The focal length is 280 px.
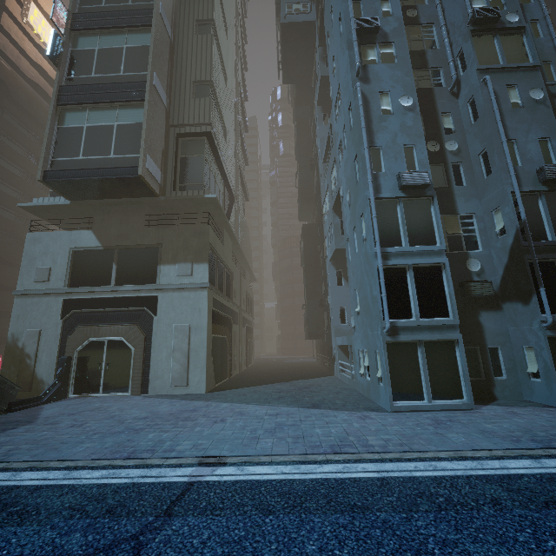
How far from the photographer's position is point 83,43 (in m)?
18.4

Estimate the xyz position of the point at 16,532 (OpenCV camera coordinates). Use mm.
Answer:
(-3888, 3785, 4141)

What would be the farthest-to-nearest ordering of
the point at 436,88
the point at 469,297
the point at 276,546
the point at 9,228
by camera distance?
the point at 9,228
the point at 436,88
the point at 469,297
the point at 276,546

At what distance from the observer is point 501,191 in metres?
12.2

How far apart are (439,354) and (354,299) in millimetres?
4807

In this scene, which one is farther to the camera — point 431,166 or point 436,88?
point 436,88

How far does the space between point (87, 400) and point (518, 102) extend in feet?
85.4

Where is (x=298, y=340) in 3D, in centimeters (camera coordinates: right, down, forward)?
(425, 1310, 5781)

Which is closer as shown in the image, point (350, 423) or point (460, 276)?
point (350, 423)

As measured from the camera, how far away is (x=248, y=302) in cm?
3656

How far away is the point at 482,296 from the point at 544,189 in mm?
5117

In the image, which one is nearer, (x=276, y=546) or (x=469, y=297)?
(x=276, y=546)

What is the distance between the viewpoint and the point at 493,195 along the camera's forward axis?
41.4 ft

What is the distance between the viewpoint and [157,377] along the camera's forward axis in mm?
15812

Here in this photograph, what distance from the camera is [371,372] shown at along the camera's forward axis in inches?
479

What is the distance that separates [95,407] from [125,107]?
1705cm

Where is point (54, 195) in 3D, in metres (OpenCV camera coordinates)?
(-15.70, -5.82, 19.52)

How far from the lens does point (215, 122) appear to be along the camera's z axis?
21.0 meters

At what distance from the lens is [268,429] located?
8539 millimetres

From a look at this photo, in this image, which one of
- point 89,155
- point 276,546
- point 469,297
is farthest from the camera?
point 89,155

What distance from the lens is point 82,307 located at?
1698cm

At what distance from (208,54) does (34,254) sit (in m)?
19.0

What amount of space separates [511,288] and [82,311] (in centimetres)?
2241
